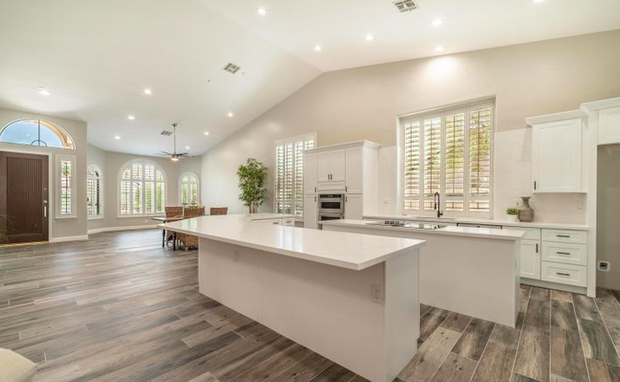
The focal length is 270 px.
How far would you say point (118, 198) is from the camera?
10.0 metres

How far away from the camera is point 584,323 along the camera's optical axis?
2650 mm

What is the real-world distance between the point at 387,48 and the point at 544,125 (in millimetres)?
2726

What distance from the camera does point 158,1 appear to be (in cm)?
403

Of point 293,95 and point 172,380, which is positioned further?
point 293,95

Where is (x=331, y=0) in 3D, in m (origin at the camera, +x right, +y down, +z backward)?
(0.30, -2.60, -3.65)

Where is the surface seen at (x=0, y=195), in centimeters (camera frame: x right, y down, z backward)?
(-745, 10, -645)

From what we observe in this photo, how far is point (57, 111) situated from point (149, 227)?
17.0 ft

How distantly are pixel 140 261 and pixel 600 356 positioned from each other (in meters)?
6.31

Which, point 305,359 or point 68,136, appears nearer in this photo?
point 305,359

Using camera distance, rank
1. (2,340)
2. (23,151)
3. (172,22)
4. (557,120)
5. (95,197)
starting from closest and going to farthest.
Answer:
(2,340)
(557,120)
(172,22)
(23,151)
(95,197)

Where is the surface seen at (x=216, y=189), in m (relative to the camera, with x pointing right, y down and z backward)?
(-3.59, -0.07, -10.27)

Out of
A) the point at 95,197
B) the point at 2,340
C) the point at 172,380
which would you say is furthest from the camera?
the point at 95,197

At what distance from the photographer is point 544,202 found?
3.95 m

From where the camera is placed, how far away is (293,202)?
23.9ft

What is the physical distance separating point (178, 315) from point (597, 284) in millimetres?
5404

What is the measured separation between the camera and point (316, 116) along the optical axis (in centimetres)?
680

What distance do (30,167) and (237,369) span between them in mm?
8426

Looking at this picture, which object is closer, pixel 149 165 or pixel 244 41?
pixel 244 41

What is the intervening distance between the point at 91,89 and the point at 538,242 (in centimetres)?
874

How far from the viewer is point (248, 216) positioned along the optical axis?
16.6 feet

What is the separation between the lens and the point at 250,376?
1.88 meters

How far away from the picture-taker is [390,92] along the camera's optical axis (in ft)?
17.9
